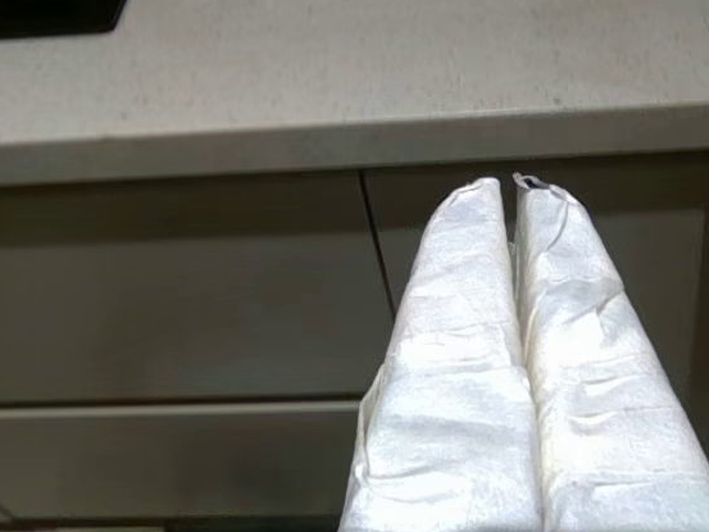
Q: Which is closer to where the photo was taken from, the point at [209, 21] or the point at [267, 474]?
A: the point at [209, 21]
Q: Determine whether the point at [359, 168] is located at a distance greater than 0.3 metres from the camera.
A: yep
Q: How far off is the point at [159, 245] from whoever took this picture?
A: 0.633 metres
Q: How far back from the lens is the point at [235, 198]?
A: 0.571 metres
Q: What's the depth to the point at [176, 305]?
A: 0.704 metres
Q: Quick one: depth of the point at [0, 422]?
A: 0.923 metres
